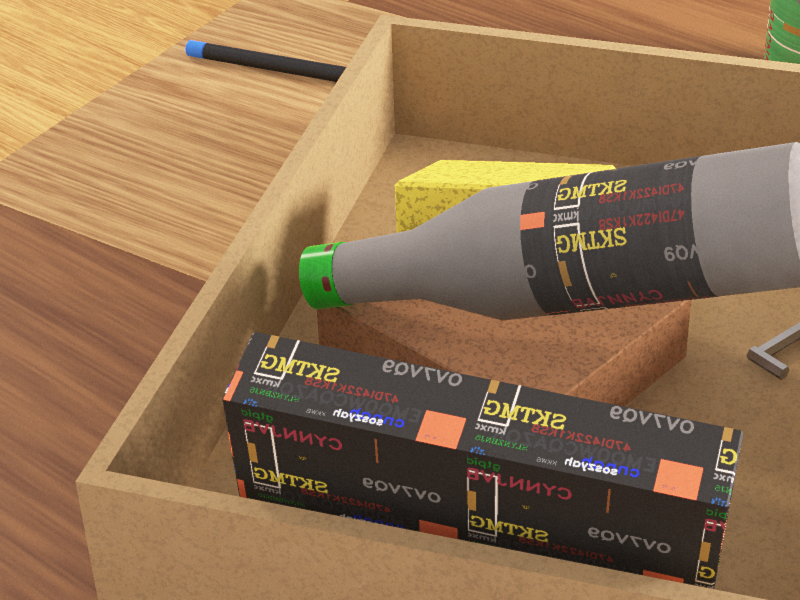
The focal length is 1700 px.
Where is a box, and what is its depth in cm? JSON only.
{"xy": [480, 460], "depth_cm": 60.9}
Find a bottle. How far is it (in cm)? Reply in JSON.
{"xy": [586, 241], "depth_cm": 71.1}
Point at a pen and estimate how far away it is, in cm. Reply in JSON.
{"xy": [264, 60], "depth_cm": 106.3}
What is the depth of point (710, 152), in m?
0.944
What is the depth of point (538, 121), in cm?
96.5
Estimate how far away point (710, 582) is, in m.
0.623
